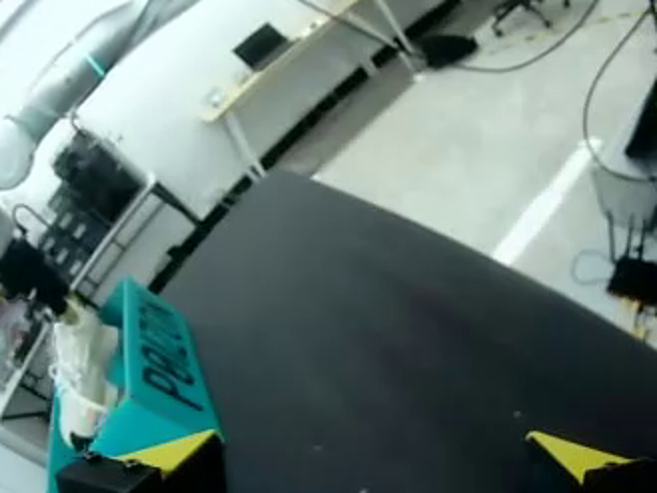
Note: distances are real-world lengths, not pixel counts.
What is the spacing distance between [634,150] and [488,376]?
0.885 metres

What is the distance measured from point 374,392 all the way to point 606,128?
5.394ft

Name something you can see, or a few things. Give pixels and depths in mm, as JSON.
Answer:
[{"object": "teal shoebox", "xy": [136, 368], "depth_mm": 508}]

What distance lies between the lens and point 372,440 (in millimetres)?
387

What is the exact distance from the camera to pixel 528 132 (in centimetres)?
174.1

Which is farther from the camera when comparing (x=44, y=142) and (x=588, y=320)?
(x=44, y=142)

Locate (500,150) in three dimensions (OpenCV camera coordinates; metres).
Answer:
(0.774, -0.451, 1.786)

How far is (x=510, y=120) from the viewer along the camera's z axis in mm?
1883

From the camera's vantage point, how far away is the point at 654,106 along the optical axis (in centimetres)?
79.9

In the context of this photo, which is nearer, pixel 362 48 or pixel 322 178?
pixel 322 178

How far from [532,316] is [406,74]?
3060mm

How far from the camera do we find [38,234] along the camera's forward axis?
2484 mm

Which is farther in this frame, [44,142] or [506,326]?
[44,142]

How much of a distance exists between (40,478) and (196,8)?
372.8cm

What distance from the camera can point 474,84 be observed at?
2.326 meters

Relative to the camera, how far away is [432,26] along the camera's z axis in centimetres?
355.1

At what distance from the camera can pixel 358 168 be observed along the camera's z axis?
8.272ft

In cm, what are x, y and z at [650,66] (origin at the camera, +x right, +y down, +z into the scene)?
(151.3, -92.3, 146.9)
